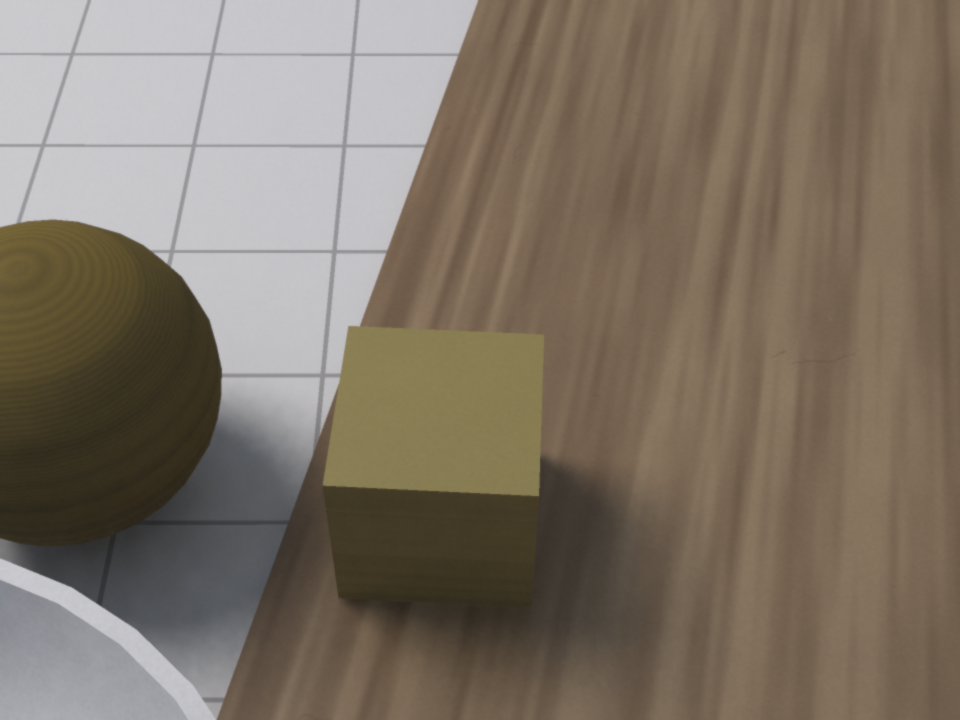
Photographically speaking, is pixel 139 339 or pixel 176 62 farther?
pixel 176 62

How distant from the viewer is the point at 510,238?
298mm

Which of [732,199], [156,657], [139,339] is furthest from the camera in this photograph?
[732,199]

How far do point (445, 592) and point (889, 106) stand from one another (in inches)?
6.90

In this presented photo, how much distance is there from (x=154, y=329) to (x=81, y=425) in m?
0.020

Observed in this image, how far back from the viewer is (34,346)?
0.208 meters

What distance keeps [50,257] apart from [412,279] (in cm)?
9.1

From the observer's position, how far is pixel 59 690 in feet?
0.655

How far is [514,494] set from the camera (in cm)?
21.1

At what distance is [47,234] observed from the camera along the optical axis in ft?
0.729

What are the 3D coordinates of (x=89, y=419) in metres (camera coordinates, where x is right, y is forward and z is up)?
(-0.061, 0.211, -0.009)

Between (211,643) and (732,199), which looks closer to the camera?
(211,643)

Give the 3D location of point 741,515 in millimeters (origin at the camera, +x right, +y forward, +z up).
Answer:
(49, 250, -29)

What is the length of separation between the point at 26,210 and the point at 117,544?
97 millimetres

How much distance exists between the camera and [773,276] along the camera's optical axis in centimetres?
29.1

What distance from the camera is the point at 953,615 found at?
0.236 metres

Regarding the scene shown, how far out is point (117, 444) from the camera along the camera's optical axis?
215 mm
